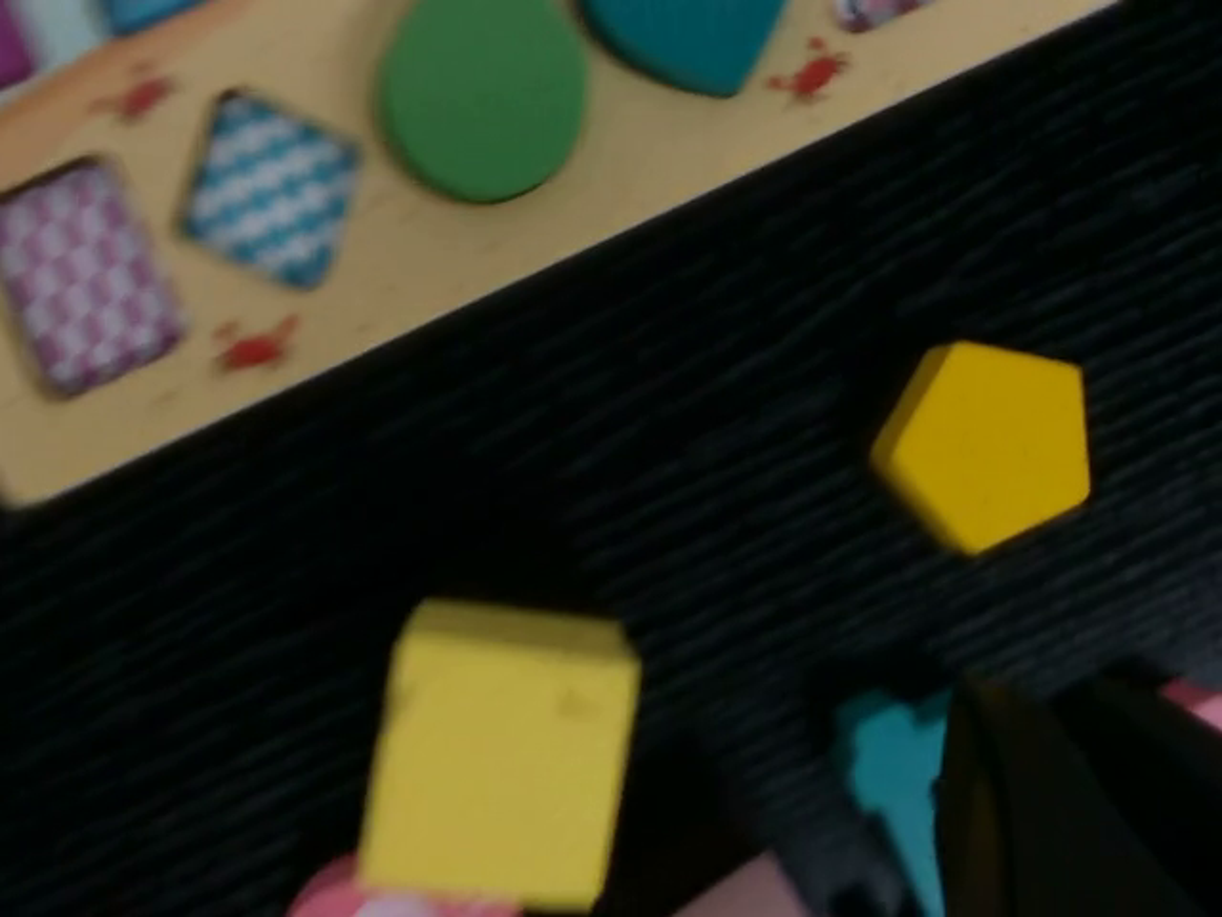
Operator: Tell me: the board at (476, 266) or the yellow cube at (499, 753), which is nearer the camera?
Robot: yellow cube
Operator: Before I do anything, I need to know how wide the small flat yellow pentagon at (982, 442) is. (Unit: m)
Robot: 0.036
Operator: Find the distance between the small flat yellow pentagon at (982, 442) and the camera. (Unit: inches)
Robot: 7.9
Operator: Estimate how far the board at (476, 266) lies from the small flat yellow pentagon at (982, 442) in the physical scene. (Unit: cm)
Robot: 9.9
